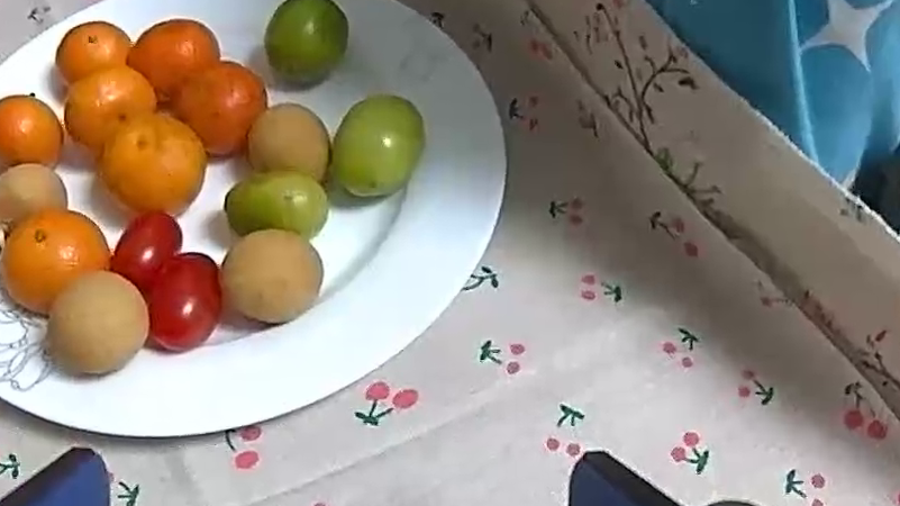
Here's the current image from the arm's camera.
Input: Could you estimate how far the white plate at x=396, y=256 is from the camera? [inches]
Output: About 9.9 inches
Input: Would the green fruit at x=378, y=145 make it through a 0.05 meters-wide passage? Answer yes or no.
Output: Yes
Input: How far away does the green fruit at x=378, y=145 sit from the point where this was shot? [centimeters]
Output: About 25.7 centimeters
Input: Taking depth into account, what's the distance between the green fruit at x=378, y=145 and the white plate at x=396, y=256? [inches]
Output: About 1.4 inches
